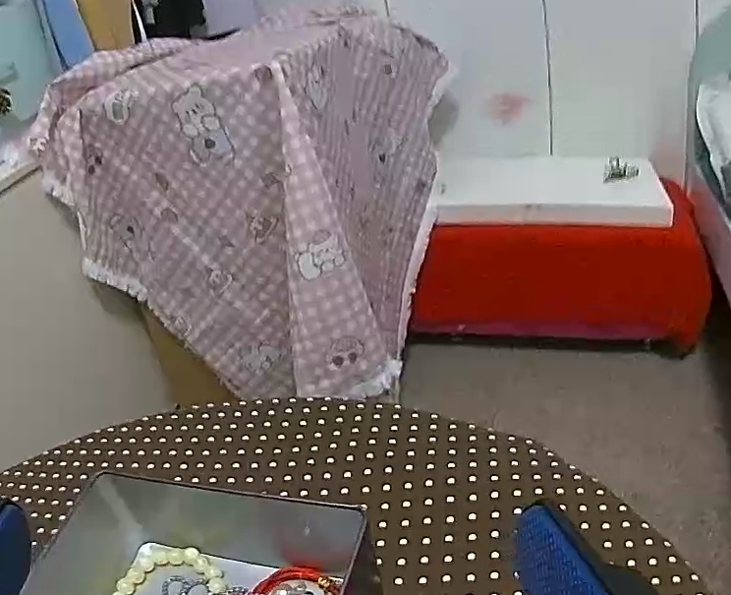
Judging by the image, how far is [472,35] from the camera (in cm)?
141.3

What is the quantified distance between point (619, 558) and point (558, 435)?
1.03 metres

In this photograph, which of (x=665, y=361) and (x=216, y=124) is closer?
(x=216, y=124)

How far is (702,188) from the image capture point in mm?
1291

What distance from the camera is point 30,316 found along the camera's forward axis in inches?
36.51

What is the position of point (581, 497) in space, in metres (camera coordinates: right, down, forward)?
(0.119, 0.104, 0.302)

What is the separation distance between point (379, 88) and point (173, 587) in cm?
107.4

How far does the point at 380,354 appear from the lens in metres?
1.00

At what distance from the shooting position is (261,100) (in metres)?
0.86

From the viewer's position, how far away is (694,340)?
1327 millimetres

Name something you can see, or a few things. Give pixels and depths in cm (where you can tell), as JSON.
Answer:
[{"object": "dotted table", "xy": [470, 482], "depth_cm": 32.4}, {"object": "pale bead bracelet", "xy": [140, 580]}, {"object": "metal tin", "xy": [116, 511], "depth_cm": 28.9}]

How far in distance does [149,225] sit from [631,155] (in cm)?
120.2

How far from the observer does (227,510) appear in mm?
268

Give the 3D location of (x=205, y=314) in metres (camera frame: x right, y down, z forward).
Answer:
(-0.292, 0.030, 1.091)

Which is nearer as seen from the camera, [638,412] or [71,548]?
[71,548]

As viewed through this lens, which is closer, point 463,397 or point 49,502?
point 49,502

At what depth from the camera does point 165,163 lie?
37.98 inches

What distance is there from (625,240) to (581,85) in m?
0.44
